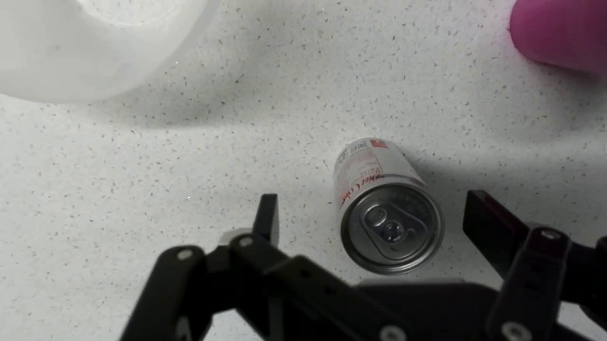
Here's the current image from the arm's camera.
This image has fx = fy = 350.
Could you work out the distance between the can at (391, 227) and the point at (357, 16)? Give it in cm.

15.7cm

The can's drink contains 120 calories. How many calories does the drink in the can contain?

120 calories

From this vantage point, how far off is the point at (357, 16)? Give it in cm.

24.8cm

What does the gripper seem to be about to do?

Pick up the can

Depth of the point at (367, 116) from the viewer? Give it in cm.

26.8cm

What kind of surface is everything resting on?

A white speckled countertop

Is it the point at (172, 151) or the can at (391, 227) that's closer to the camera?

the can at (391, 227)

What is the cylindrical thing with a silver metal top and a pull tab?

A drink can

